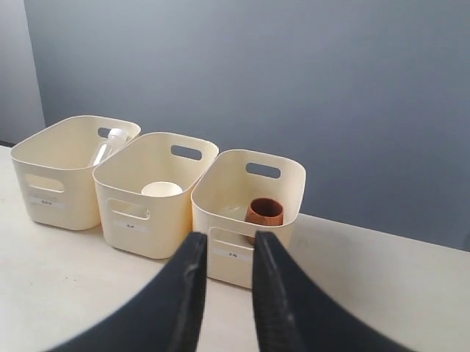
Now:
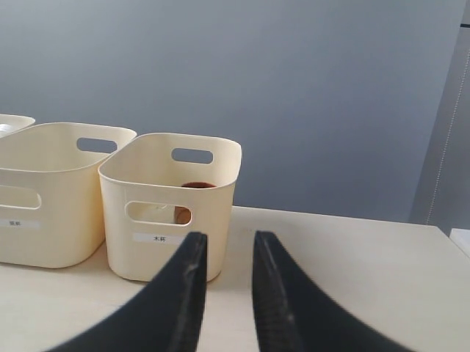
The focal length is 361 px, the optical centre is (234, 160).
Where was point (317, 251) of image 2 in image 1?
[364, 271]
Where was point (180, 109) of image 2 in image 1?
[256, 109]
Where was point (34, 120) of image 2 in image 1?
[139, 129]
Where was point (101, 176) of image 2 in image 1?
[193, 204]
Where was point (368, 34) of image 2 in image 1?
[453, 51]
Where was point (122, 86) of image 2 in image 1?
[207, 85]
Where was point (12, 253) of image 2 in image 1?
[127, 245]
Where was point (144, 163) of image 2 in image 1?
[223, 176]
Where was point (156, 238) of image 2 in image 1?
[230, 254]
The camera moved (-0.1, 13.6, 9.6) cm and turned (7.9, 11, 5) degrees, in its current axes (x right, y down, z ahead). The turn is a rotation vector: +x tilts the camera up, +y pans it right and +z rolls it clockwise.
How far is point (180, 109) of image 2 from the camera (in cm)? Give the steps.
Match in image 1: (256, 109)
Lens distortion: small
Corrected for the turn = (256, 109) rotated by (-7.9, -11, -5) degrees = (184, 160)
Parallax in y = 160 - 109 = 51 px
Pixels from centre = 160 - 160 = 0 px
Depth = (focal length * move down - pixels from centre * move ahead) / parallax = (361 * 13.6 - 0 * 9.6) / 51 = (4909.6 - 0) / 51 = 4909.6 / 51 = 96.3 cm
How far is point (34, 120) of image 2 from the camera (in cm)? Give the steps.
Match in image 1: (139, 129)
Lens distortion: small
Corrected for the turn = (139, 129) rotated by (-7.9, -11, -5) degrees = (60, 191)
Parallax in y = 191 - 120 = 71 px
Pixels from centre = 191 - 160 = 31 px
Depth = (focal length * move down - pixels from centre * move ahead) / parallax = (361 * 13.6 - 31 * 9.6) / 71 = (4909.6 - 297.6) / 71 = 4612 / 71 = 65.0 cm
